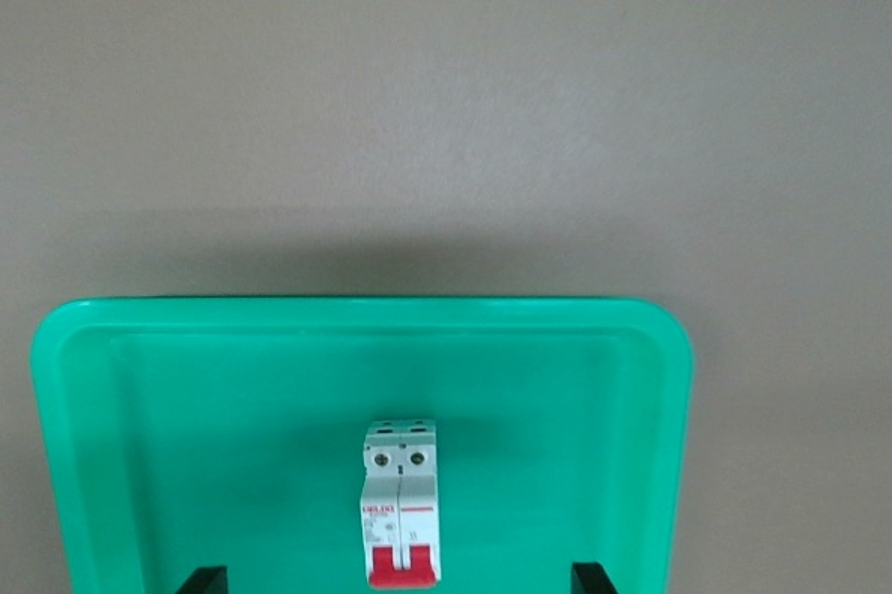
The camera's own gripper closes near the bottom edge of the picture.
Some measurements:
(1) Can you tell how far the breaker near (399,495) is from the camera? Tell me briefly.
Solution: It's about 0.269 m away.
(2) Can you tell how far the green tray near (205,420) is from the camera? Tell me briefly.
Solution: It's about 0.325 m away.
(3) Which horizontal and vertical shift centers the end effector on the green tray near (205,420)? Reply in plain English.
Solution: 0.118 m to the left and 0.009 m up in the tool frame.
